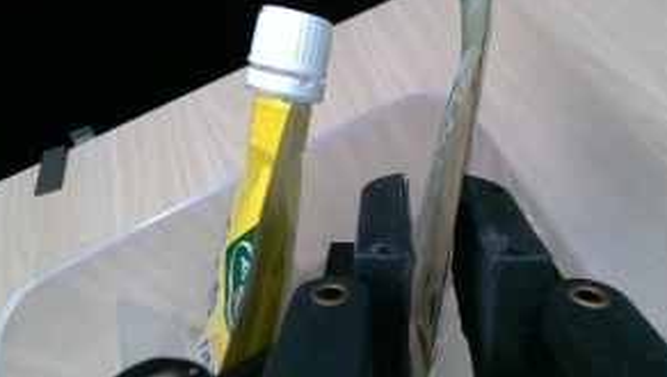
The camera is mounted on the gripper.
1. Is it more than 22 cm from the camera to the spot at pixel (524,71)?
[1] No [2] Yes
[2] Yes
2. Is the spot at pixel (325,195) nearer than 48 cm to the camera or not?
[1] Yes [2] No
[1] Yes
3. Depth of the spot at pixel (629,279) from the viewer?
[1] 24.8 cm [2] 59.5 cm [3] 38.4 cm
[1] 24.8 cm
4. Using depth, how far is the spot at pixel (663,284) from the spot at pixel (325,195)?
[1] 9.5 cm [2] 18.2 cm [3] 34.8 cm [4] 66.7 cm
[2] 18.2 cm
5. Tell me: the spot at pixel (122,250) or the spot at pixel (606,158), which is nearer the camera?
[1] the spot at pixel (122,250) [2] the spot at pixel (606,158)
[1] the spot at pixel (122,250)
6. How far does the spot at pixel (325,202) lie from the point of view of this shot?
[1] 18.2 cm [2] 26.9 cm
[2] 26.9 cm
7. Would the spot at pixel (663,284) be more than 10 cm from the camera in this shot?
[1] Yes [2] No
[1] Yes
